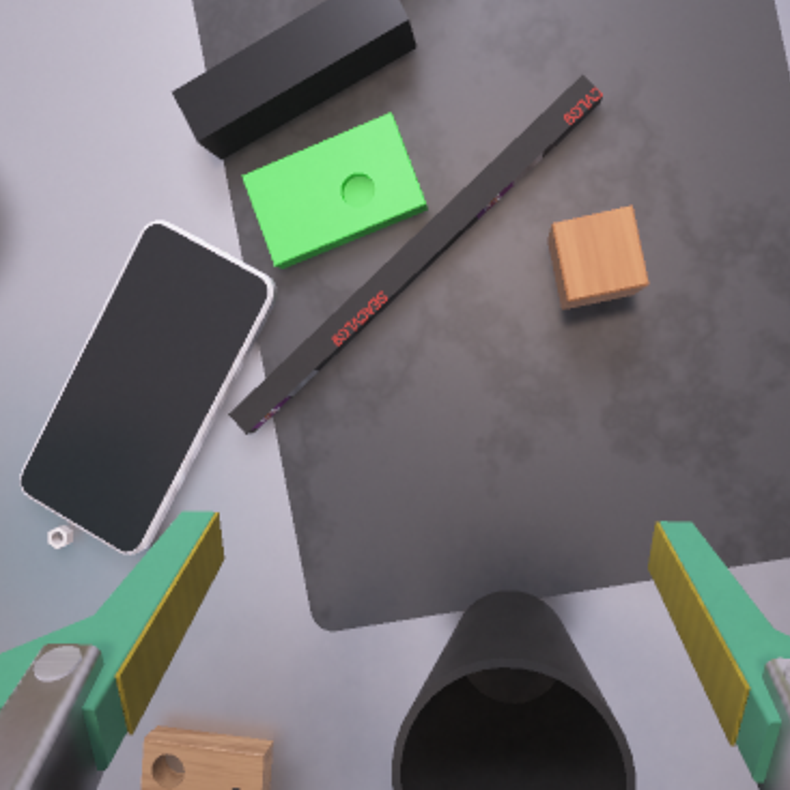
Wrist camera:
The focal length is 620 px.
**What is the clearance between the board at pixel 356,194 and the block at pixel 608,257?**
approximately 6 cm

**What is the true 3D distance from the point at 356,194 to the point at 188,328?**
approximately 10 cm

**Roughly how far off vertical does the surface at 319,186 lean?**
approximately 90°

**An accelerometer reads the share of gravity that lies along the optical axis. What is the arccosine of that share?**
approximately 11°

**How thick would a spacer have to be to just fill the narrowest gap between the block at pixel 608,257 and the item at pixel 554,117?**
approximately 3 cm

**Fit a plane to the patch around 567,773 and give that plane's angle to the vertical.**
approximately 7°

